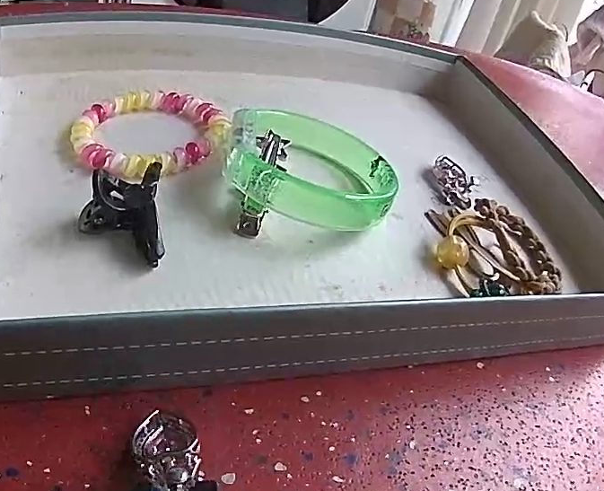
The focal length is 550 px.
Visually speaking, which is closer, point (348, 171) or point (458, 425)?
point (458, 425)

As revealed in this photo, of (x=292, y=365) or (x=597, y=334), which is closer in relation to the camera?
(x=292, y=365)

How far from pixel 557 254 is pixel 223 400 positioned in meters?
0.199

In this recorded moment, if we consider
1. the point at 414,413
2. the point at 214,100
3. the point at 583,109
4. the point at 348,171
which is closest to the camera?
the point at 414,413

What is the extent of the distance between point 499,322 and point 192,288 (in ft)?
0.346

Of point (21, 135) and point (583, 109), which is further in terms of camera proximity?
point (583, 109)

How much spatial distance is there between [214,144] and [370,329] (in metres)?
0.123

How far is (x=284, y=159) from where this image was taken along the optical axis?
0.244m

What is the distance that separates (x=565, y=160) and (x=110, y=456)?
0.892 ft

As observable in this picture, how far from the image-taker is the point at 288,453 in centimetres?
15.0

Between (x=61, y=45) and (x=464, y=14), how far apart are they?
139.7cm

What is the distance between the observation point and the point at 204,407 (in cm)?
15.3

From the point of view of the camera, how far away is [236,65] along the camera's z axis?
31.4 cm

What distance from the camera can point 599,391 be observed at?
21.2 cm

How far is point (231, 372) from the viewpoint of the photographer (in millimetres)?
154

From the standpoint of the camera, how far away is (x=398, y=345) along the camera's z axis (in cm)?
17.2

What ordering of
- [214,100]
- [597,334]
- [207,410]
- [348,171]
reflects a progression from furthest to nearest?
[214,100], [348,171], [597,334], [207,410]

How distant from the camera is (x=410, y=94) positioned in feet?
1.188

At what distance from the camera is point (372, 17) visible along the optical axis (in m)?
1.379

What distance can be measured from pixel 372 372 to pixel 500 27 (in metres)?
1.261

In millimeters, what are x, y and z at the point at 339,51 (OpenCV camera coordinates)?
(28, -121, 332)

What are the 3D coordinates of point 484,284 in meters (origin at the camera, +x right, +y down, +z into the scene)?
(0.077, 0.014, 0.225)

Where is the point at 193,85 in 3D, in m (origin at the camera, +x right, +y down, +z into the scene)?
(-0.055, -0.089, 0.292)
